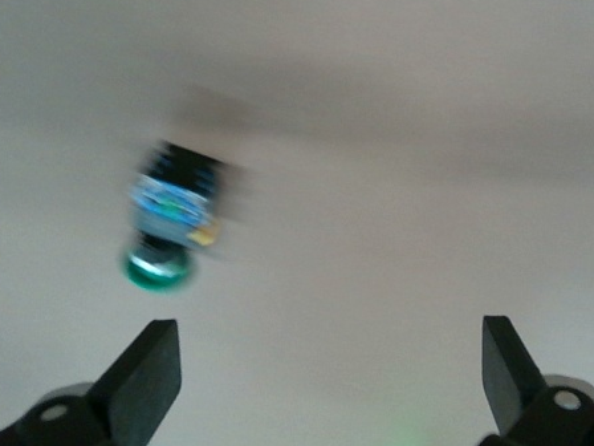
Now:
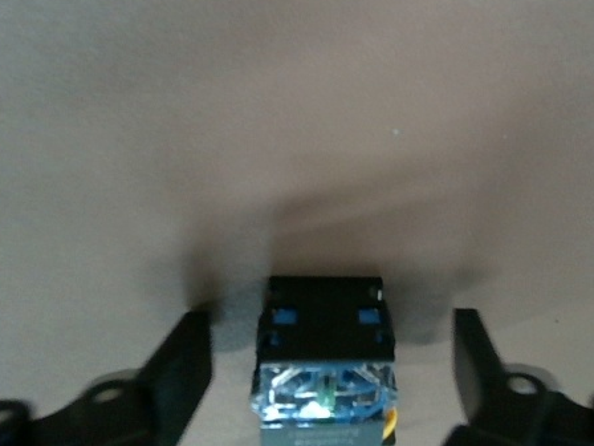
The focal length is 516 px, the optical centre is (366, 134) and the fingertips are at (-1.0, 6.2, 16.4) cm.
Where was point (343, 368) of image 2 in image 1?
[185, 194]
